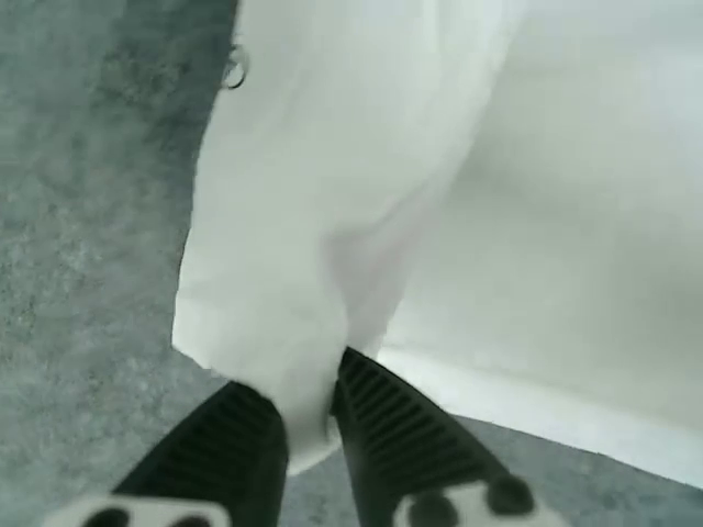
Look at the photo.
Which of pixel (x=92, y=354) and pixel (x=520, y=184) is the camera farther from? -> pixel (x=92, y=354)
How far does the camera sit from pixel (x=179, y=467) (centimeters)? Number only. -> 9.3
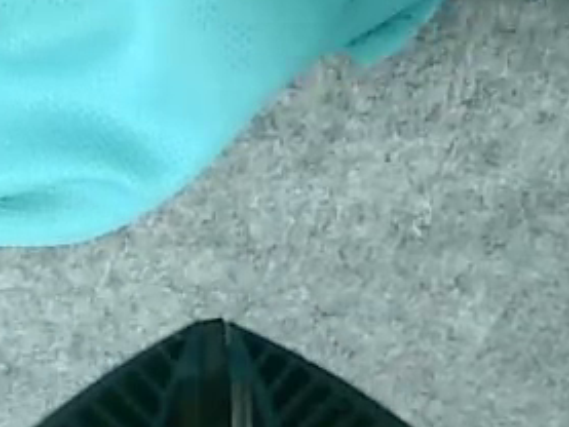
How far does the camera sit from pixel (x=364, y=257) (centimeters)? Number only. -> 19.7
